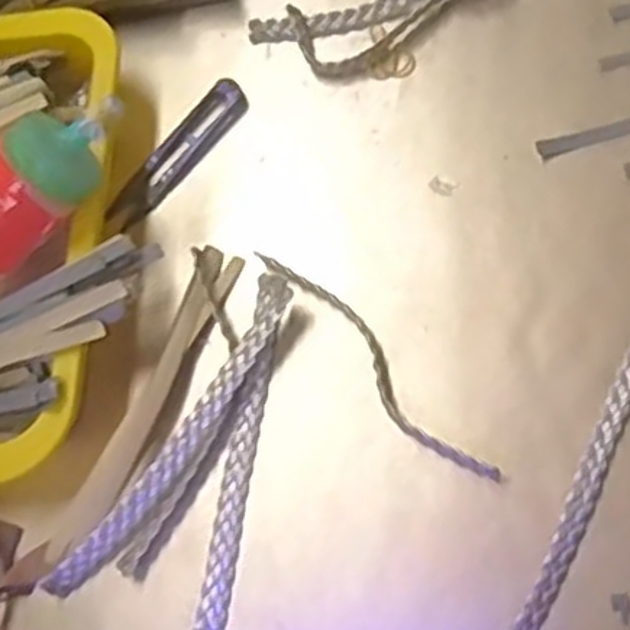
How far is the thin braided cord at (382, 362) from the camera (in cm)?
44.3
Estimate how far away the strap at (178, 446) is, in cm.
44.1
